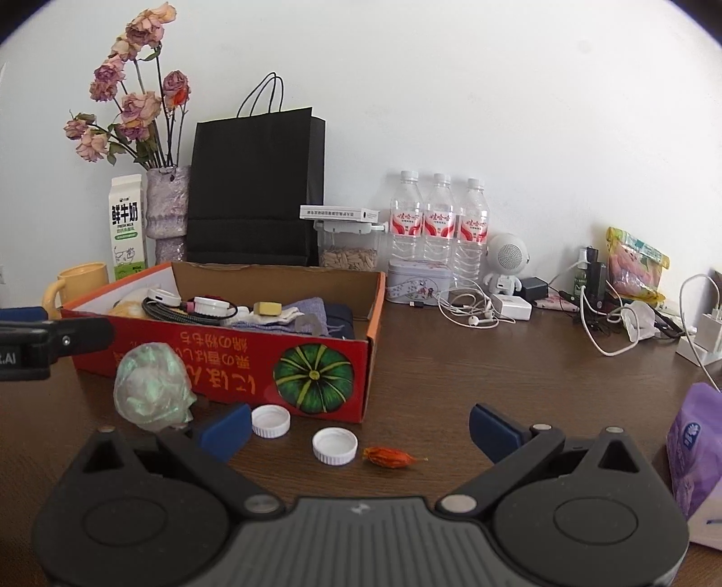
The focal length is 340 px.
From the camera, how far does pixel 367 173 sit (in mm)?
614

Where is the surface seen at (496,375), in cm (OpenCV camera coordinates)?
(14.4, 5.2, 33.8)

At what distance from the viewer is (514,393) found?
0.995ft

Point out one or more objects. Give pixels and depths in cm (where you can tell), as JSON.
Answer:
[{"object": "yellow block", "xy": [267, 308], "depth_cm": 29.9}, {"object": "red cardboard box", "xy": [253, 356], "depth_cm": 23.6}, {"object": "crumpled pale plastic wad", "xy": [151, 393], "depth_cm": 19.2}, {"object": "orange dried bud", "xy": [391, 457], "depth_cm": 20.7}, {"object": "purple packet", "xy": [697, 451]}]

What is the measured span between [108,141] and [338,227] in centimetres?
53.2

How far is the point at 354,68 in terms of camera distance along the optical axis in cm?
53.5

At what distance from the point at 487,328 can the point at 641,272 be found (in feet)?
1.536

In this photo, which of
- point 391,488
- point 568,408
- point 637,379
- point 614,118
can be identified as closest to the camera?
point 391,488

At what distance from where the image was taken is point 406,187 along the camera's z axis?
1.920 ft

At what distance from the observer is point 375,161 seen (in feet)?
1.984

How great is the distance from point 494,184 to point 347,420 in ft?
1.849

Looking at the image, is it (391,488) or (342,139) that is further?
(342,139)

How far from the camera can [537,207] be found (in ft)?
1.944

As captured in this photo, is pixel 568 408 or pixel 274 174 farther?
pixel 274 174

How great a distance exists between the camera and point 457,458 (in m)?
0.221

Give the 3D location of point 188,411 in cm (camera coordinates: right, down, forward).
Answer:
(-13.5, 6.6, 23.2)

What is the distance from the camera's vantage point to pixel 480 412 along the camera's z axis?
119 mm

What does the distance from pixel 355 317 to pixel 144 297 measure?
0.275 meters
